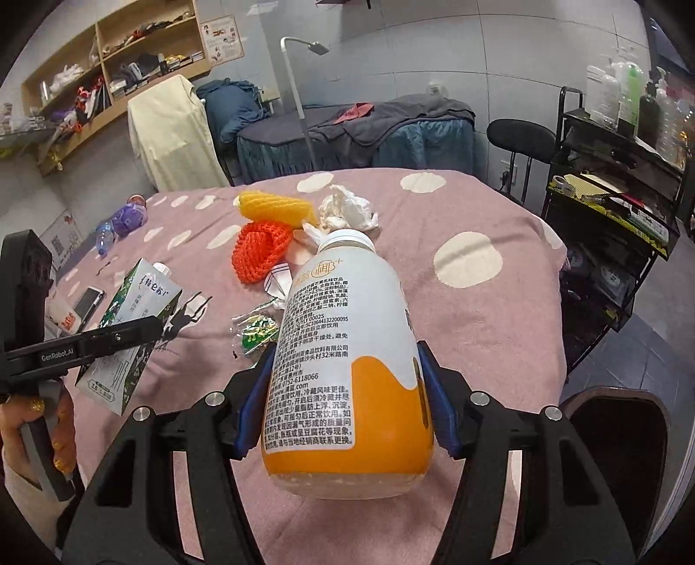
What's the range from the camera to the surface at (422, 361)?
The surface at (422, 361) sits about 3.8 in away.
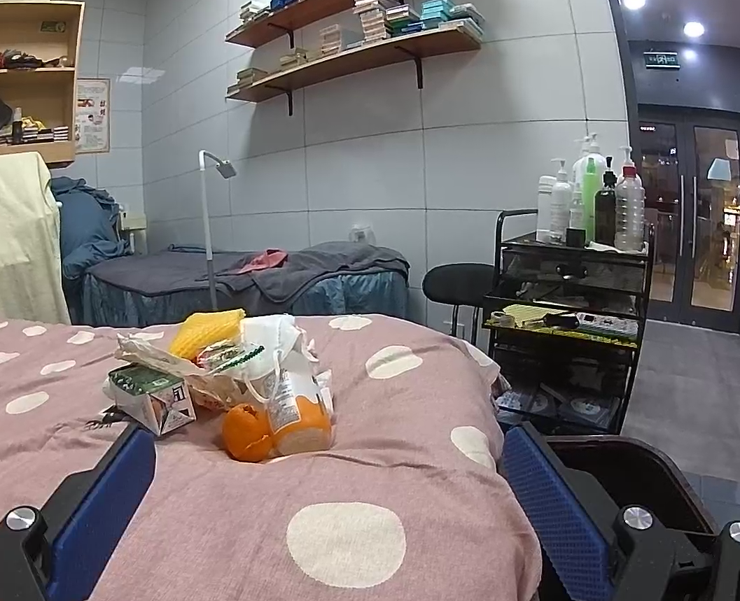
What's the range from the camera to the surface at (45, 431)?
The surface at (45, 431) sits about 13.4 in away.
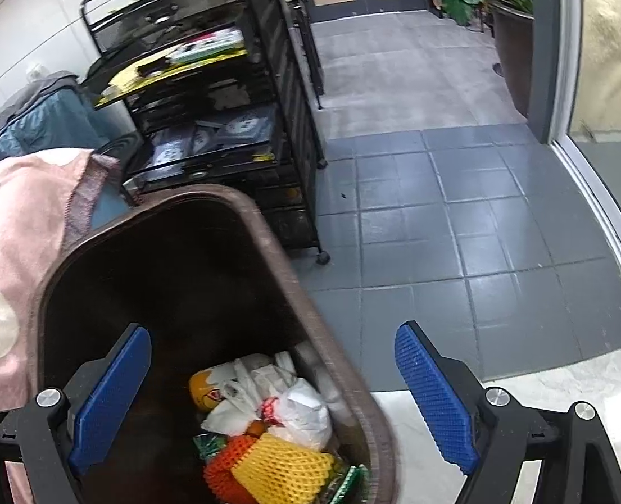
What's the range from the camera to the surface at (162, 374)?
The surface at (162, 374) sits about 15.6 in away.
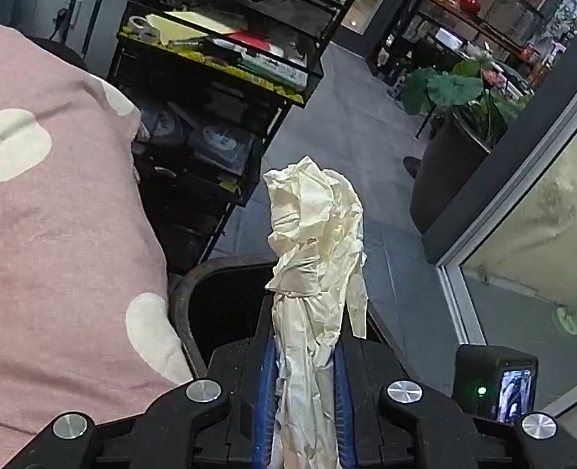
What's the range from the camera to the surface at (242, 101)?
The surface at (242, 101) sits about 31.8 in away.
